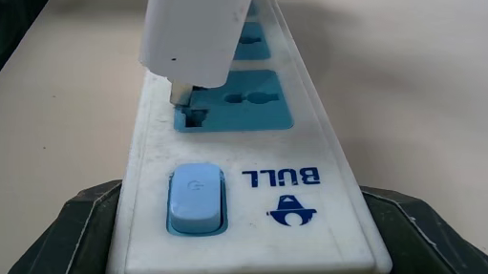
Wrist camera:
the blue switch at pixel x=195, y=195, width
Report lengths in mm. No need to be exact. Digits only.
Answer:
10
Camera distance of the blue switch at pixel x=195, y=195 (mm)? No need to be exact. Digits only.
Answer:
75
